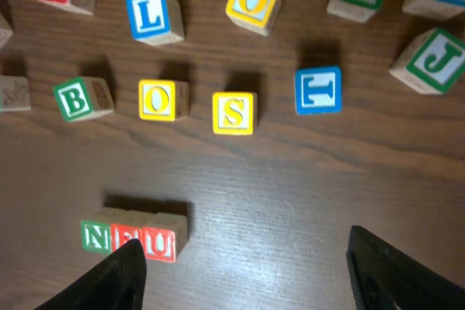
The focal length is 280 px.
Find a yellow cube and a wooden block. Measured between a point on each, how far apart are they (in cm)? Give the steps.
Yellow cube: pixel (235, 104), depth ≈ 20.3 cm
Wooden block: pixel (163, 94), depth ≈ 21.1 cm
Gap in the image plane ≈ 5.6 cm
Depth gap = 21.1 − 20.3 = 0.8 cm
Distance = √(gap in the image plane² + depth gap²) = √(5.6² + 0.8²) = 5.7 cm
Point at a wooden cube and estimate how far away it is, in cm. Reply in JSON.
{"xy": [252, 14], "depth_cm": 18.8}
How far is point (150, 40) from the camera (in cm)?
21.5
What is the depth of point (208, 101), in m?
0.236
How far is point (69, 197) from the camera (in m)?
0.283
